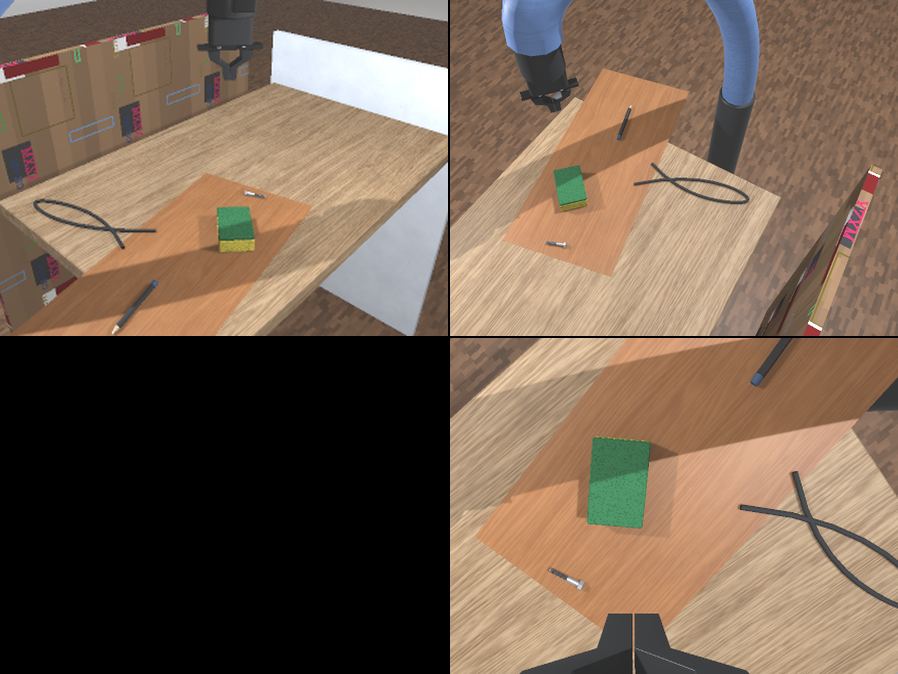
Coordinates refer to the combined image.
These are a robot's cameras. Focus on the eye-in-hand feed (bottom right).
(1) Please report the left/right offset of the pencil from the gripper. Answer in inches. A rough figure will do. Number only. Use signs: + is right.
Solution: 6
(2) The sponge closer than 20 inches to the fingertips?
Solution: yes
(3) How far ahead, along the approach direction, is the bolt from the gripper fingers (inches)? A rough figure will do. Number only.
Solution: 10
